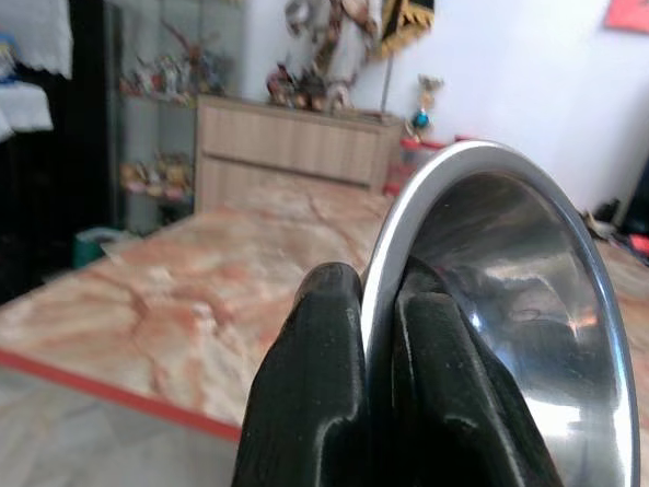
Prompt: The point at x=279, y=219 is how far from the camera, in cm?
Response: 83 centimeters

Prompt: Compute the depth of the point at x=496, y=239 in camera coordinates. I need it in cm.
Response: 14 centimeters

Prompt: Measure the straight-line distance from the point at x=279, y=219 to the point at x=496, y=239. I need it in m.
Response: 0.70 meters

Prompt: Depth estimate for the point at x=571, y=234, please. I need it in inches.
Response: 6 inches

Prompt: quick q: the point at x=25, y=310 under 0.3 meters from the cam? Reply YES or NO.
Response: NO

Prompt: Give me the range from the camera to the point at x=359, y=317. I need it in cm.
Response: 7 centimeters

